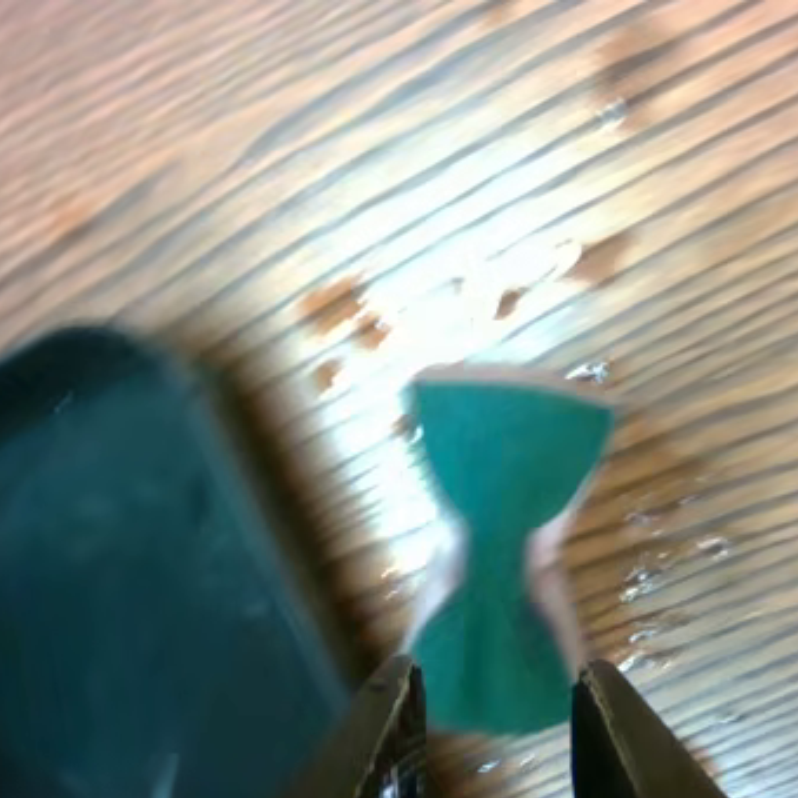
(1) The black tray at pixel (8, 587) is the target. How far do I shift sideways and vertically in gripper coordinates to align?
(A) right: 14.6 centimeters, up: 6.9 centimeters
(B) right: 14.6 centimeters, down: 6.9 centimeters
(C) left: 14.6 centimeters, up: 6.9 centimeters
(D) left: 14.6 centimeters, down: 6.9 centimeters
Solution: D
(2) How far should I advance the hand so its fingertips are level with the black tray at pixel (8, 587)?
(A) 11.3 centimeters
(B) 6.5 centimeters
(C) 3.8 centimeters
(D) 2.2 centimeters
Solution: A
